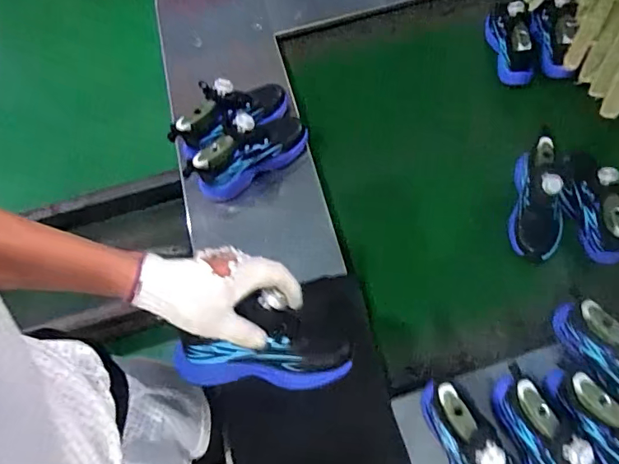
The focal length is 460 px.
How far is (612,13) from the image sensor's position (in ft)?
2.231

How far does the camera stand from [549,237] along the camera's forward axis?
0.710 m

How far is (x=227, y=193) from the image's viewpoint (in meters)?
0.831

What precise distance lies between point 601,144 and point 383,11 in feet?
1.765

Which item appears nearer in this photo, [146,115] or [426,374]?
[426,374]

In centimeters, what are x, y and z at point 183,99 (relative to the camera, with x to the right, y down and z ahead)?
(-30.6, -32.9, 120.5)

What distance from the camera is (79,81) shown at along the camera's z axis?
243.9cm

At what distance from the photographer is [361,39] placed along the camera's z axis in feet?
3.324

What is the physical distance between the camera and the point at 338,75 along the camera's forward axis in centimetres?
100.0

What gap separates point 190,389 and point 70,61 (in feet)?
7.528

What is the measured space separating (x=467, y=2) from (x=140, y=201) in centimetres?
104.7

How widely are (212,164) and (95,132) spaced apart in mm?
2033

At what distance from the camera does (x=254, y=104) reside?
0.863 m

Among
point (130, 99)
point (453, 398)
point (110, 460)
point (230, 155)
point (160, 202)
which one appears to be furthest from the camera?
point (130, 99)

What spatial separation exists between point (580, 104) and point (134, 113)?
220.7cm

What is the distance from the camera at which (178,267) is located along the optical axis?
489mm

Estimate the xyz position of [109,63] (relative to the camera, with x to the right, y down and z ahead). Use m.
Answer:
(-0.952, -0.822, 2.413)

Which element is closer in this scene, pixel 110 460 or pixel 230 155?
pixel 110 460

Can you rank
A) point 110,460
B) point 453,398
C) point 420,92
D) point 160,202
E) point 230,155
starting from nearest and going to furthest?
point 110,460
point 453,398
point 230,155
point 420,92
point 160,202

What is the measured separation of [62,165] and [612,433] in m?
2.696

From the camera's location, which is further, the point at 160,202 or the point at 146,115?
the point at 146,115

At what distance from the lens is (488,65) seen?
37.06 inches

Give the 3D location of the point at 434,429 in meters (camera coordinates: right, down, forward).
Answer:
(0.169, 0.267, 0.608)
